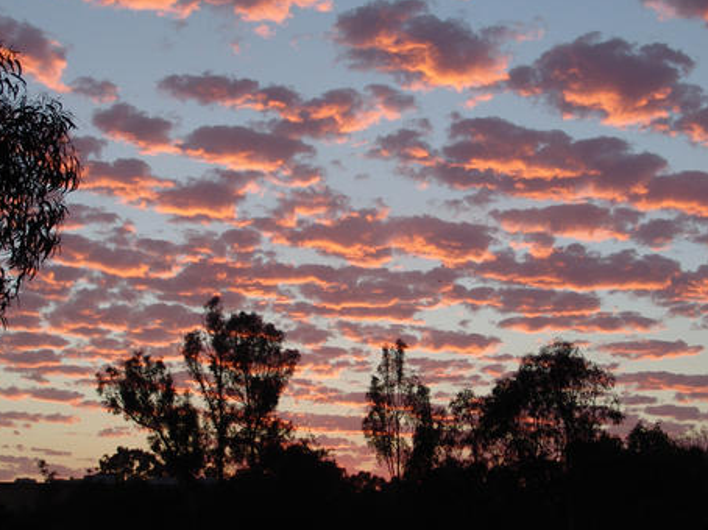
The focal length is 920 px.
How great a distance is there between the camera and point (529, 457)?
203 ft

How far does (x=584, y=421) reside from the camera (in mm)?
60462

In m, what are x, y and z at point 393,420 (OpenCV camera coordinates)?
(3.03, 11.82, 70.51)

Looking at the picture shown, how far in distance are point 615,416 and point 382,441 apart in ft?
60.7

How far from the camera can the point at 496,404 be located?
6265 cm

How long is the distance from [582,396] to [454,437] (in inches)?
448

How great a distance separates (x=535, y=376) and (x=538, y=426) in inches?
134

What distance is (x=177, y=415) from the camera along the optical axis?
198ft

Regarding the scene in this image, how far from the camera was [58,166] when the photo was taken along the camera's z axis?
1447 centimetres

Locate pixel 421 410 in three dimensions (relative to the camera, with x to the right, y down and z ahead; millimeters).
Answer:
(5087, 10932, 69400)

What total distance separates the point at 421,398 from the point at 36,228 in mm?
57356

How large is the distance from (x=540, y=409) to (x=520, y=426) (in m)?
1.88

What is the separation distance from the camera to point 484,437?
64260 mm

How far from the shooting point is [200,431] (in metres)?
60.3

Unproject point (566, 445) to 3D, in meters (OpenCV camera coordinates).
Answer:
(13.97, 11.82, 60.87)

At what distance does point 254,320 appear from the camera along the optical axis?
63.0 metres

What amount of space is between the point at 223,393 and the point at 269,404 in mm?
3083

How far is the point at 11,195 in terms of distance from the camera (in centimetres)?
1387
